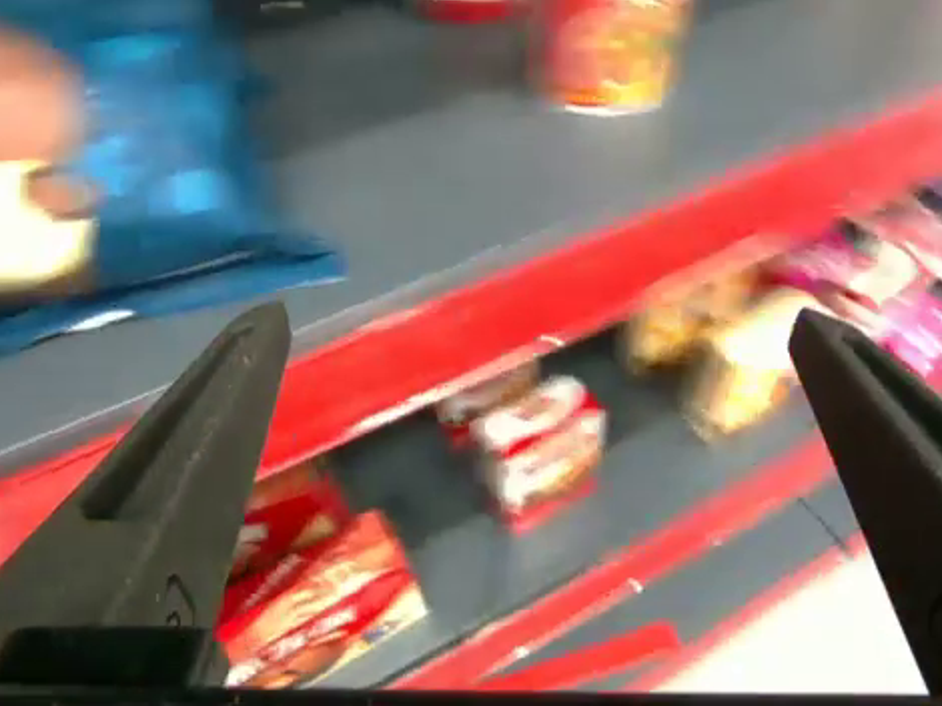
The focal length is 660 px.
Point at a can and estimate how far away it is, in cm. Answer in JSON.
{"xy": [610, 25], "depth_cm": 31.1}
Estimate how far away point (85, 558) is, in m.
0.07
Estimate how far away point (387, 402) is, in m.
0.27
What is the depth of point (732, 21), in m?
0.40
